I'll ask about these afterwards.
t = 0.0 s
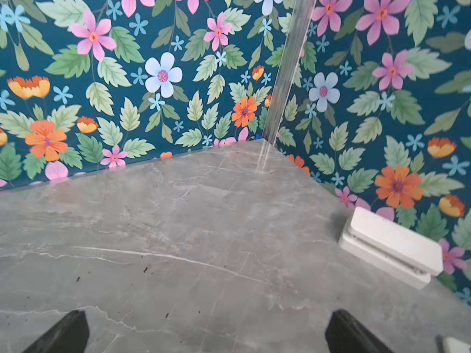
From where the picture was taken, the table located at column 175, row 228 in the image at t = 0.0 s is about 45.1 cm away.
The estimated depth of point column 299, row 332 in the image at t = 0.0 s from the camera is 35.3 cm.
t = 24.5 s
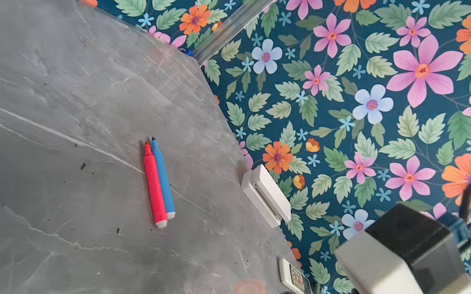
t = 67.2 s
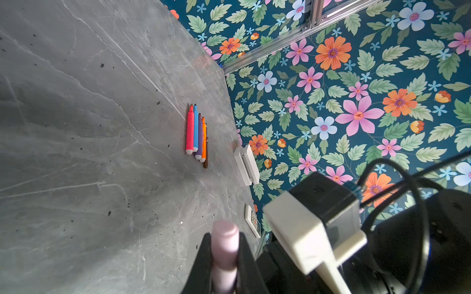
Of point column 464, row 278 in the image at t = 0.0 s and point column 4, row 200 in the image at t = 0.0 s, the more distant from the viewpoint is point column 464, row 278 in the image at t = 0.0 s.
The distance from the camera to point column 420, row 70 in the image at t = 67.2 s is 54.4 cm.
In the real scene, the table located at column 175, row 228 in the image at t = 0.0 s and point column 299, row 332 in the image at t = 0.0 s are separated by 25.2 cm, point to point.
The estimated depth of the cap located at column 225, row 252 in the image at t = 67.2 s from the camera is 7.3 cm.
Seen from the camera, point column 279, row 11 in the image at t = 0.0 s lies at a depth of 62.3 cm.
